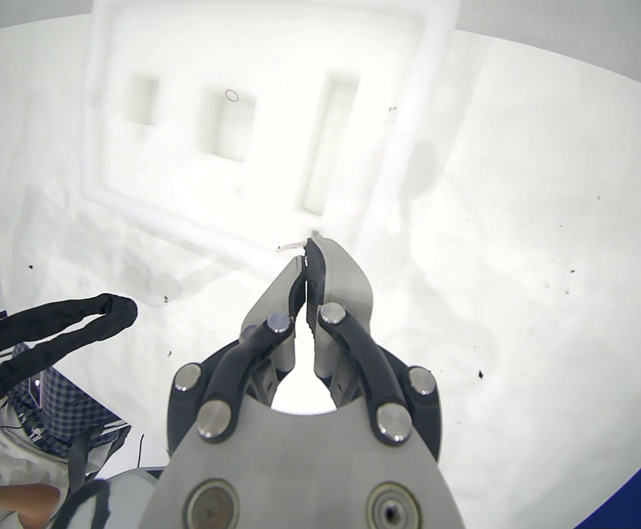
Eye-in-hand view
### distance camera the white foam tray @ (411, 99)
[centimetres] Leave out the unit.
14.6

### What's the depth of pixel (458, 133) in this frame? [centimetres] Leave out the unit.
16.8

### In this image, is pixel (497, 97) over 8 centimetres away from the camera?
Yep.

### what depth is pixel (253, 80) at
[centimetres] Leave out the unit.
17.3

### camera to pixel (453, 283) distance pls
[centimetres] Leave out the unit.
19.6

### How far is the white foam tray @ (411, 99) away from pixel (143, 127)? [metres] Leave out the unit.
0.228

